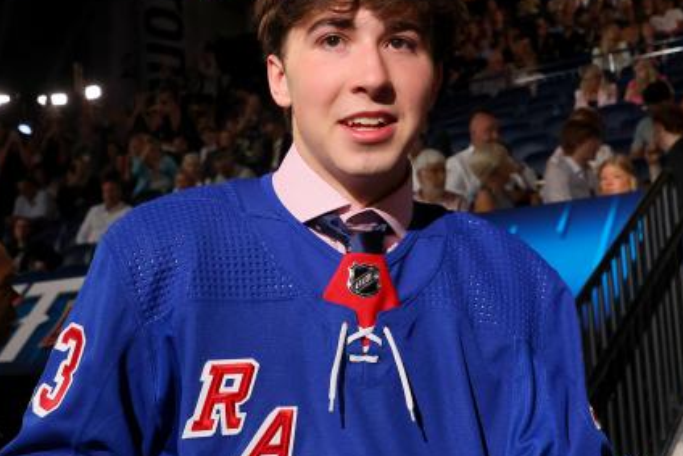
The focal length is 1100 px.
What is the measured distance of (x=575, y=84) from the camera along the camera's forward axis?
13.2 meters

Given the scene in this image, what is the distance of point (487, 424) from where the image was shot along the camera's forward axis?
1259 mm

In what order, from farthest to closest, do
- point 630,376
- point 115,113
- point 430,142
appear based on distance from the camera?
point 115,113 > point 430,142 > point 630,376

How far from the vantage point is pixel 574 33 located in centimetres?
1597

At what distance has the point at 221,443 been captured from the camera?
3.77ft

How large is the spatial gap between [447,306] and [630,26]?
1402cm

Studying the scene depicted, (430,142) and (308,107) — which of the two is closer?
(308,107)

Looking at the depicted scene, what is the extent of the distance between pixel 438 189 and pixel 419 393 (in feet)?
20.2

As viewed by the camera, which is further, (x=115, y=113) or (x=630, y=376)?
(x=115, y=113)

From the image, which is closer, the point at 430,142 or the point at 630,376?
the point at 630,376

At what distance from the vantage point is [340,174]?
126 centimetres

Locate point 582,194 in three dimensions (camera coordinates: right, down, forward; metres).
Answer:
(1.58, -0.22, 7.36)

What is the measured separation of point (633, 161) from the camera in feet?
25.6

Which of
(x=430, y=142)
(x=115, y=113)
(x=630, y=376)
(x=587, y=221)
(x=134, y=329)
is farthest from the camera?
(x=115, y=113)

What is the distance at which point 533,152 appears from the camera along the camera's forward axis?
11.2 m

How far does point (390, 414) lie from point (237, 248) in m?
0.25

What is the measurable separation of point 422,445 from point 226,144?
10.2 metres

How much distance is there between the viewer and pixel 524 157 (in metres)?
11.2

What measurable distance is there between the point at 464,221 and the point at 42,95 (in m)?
21.0

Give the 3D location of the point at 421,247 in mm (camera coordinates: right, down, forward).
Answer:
(94, 24, 1325)

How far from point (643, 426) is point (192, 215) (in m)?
4.64

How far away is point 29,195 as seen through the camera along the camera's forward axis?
12.3 m

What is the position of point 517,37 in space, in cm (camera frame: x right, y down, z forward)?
(242, -261, 1554)
